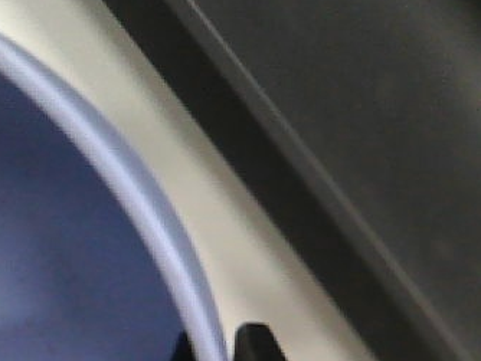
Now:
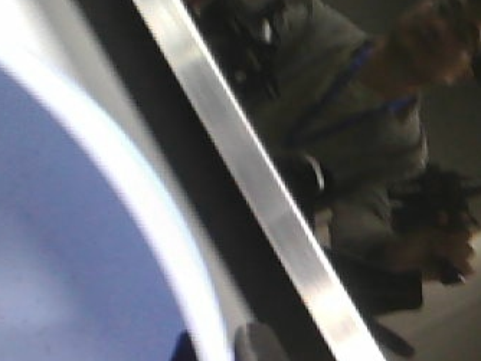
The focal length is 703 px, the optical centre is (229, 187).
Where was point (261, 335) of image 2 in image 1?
on the gripper
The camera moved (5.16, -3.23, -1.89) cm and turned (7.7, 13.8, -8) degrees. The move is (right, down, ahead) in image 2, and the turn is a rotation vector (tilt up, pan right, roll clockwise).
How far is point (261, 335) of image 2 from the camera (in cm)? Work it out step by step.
Match in image 1: it moves with the camera, so can't triangulate
Depth ≈ 11.0 cm
